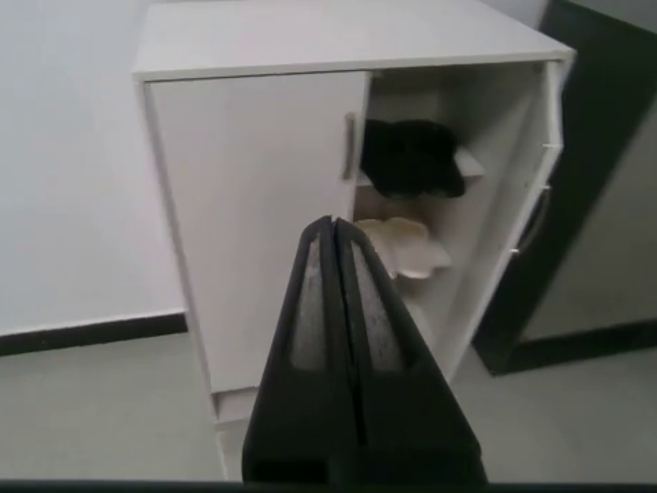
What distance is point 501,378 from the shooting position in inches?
42.03

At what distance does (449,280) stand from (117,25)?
68.7cm

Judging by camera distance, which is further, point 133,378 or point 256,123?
point 133,378

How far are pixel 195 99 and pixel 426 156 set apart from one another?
1.234ft

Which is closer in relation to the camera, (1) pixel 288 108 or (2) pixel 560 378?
(1) pixel 288 108

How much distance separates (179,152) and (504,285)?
724 mm

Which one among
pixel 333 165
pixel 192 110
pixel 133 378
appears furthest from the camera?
pixel 133 378

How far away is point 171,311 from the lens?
3.371 ft

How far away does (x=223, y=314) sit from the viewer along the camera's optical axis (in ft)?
2.19

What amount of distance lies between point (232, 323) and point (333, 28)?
0.44 metres

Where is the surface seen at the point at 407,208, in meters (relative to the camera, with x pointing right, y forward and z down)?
(0.158, 0.932, -0.077)

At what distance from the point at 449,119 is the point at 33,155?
0.70 metres

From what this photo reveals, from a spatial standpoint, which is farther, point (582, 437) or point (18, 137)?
point (582, 437)

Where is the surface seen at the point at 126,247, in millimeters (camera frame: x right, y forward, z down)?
(-405, 874, 1)

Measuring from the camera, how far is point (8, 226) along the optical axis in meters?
0.78

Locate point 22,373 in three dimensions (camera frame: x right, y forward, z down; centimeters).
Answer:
(-68.7, 95.4, 28.5)

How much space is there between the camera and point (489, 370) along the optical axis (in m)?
1.04

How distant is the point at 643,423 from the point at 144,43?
3.991ft

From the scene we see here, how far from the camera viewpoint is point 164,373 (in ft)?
3.24

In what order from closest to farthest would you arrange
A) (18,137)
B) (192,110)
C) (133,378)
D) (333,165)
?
(192,110)
(333,165)
(18,137)
(133,378)

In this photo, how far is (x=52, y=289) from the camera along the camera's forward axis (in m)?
0.90

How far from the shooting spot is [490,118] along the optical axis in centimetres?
67.2

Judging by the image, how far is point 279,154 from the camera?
0.51 meters
